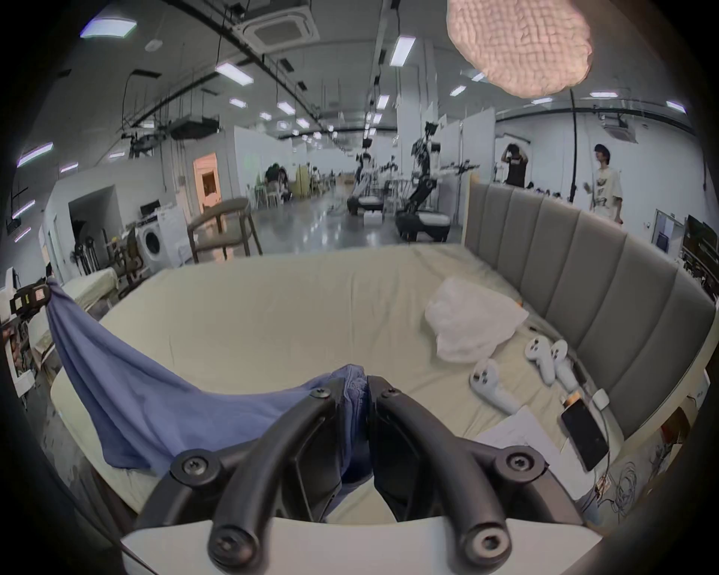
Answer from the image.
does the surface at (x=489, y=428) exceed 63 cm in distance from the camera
No
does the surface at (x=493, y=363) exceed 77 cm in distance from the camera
No
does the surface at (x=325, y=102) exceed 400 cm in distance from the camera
Yes
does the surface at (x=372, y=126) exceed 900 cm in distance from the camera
No
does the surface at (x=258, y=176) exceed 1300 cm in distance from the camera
No
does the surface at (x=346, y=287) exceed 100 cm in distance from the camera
No
